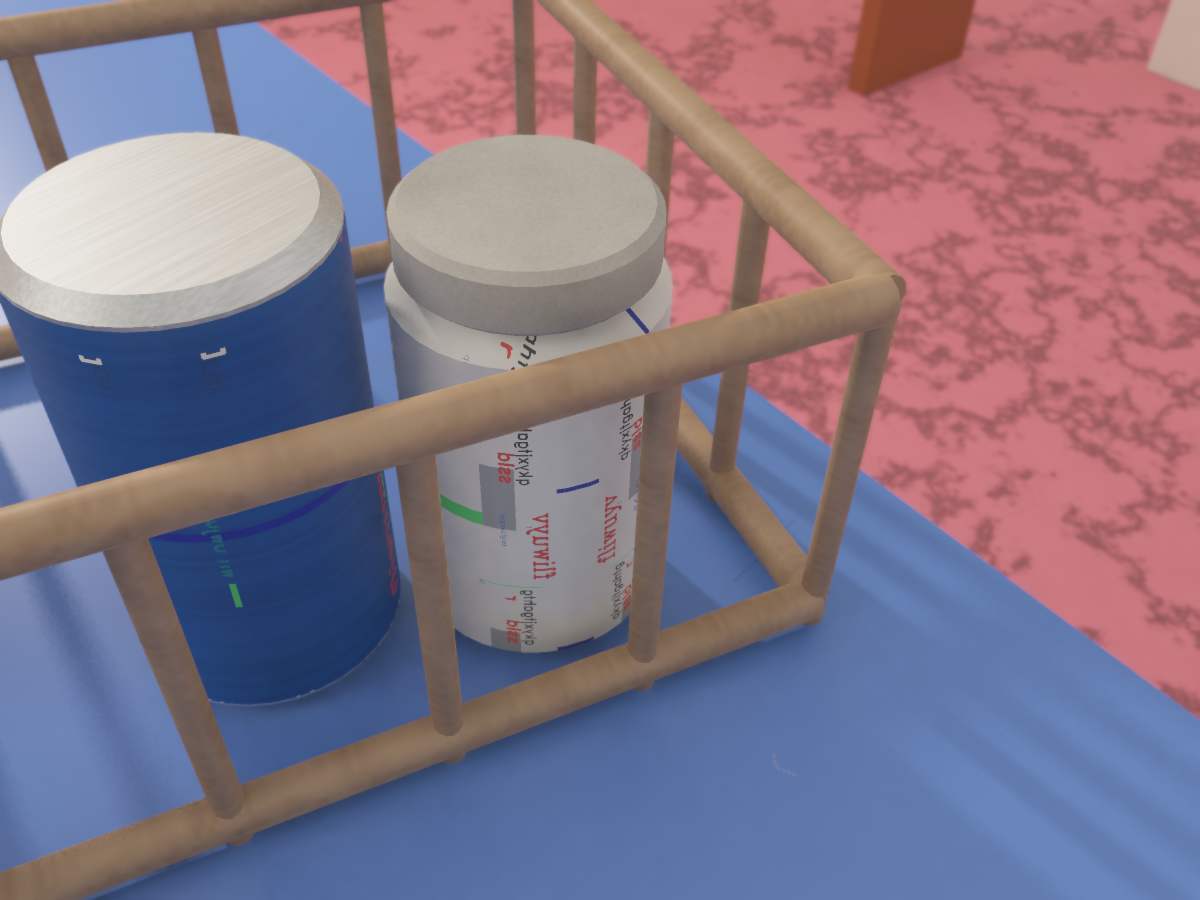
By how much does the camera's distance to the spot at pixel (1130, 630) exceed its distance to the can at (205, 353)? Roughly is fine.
109 centimeters
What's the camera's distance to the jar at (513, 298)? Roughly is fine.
21 centimeters
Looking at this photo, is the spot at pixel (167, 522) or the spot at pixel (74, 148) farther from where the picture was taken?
the spot at pixel (74, 148)
